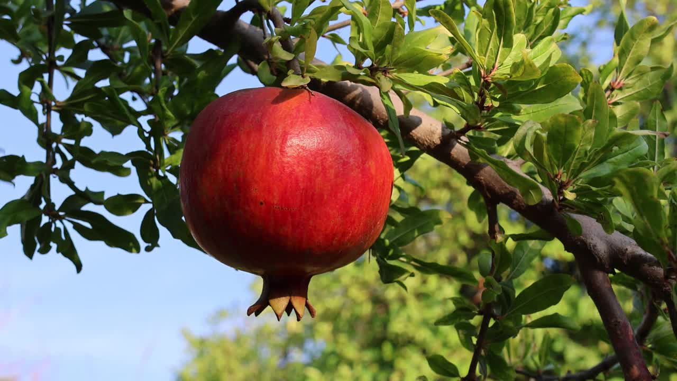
[request] Judging by the image, how wide do you think the ripe red pomegranate near [283, 189] is (cm)? No need to be exact. Don't use digits.
[reply] Nine centimetres
[request] Along its longest axis, how long is the pomegranate calyx near [283, 297] (cm)? No need to be exact. Don't use digits.
[reply] Three centimetres
[request] depth of the ripe red pomegranate near [283, 189]
Report lengths in cm. No need to be exact. Don't use digits.
[reply] Forty-one centimetres
